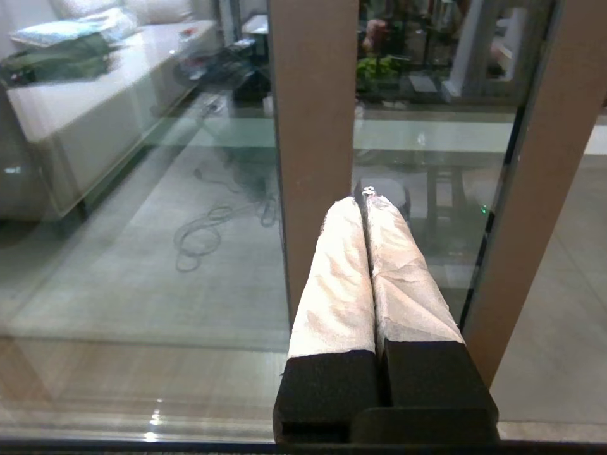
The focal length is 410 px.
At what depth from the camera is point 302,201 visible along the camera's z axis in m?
0.45

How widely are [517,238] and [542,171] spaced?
0.10 meters

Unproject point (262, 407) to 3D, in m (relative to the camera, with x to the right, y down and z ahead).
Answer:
(-0.100, 0.449, 1.007)

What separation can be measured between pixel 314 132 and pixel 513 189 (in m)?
0.28

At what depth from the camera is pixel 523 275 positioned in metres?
0.58

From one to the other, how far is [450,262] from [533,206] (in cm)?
13.8

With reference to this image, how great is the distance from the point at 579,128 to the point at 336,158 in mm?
287

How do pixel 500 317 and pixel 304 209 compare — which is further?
pixel 500 317

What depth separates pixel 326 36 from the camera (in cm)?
35.0

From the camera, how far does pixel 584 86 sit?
16.47 inches

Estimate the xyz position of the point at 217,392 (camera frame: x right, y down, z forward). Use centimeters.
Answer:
(-22.3, 43.1, 106.6)

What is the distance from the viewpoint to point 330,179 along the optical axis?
43.3 centimetres

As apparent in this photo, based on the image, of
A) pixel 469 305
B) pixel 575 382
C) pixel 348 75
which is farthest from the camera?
pixel 575 382

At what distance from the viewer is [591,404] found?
39.18 inches

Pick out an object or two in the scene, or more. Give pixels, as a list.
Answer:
- door glass (425,158)

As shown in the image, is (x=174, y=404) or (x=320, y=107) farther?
(x=174, y=404)

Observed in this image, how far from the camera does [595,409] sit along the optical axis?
983 millimetres

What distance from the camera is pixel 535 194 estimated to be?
1.648 feet
